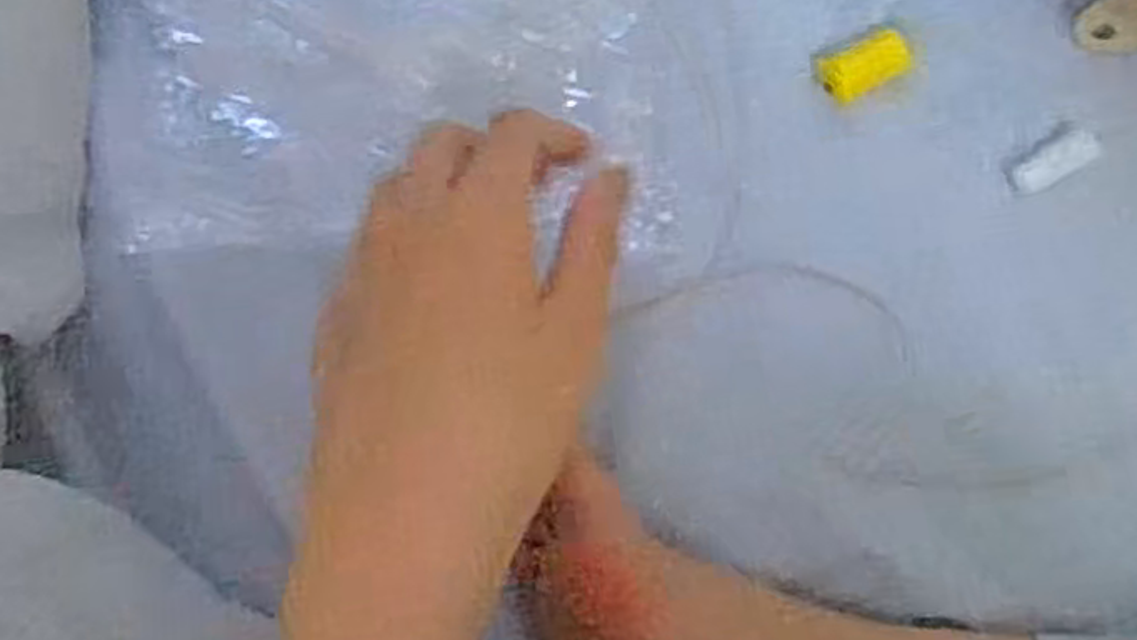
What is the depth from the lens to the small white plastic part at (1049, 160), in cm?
44.4
